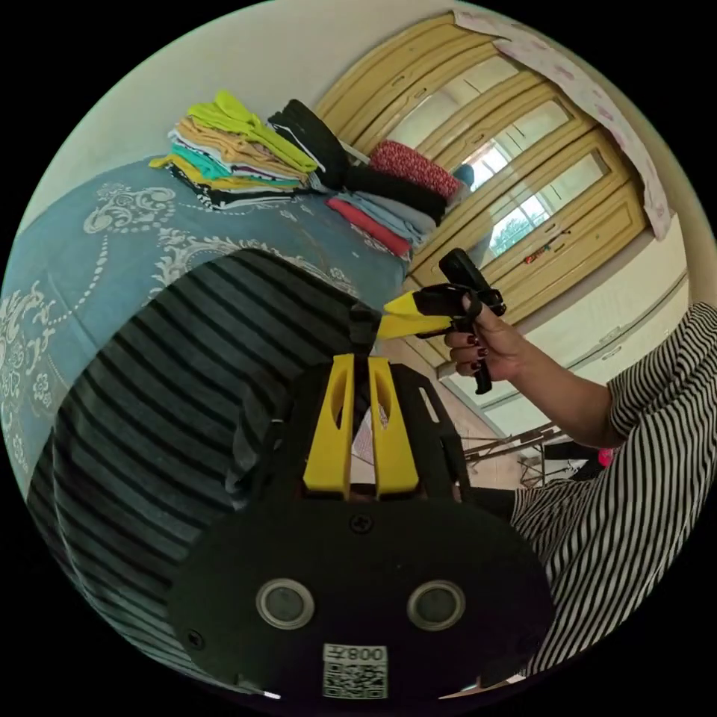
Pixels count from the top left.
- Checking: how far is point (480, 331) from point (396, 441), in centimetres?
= 21.1
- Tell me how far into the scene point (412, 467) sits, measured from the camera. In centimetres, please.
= 6.7
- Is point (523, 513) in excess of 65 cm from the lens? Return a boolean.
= False
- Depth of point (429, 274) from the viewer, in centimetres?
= 121.8
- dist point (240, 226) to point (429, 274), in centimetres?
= 112.8
